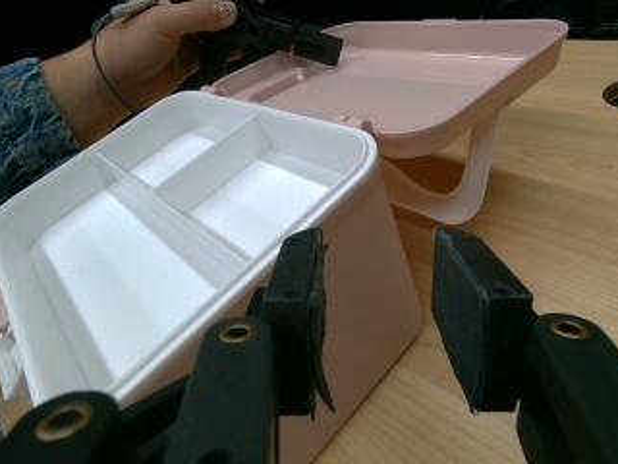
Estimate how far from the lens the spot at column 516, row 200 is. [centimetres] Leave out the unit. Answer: 29.4
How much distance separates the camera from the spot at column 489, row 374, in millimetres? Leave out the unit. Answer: 72
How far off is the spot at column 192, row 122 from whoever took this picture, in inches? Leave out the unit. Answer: 12.5
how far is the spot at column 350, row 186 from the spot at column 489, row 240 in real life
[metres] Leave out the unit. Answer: 0.161
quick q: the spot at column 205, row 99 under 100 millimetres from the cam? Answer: no
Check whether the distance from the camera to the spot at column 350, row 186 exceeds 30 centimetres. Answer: no
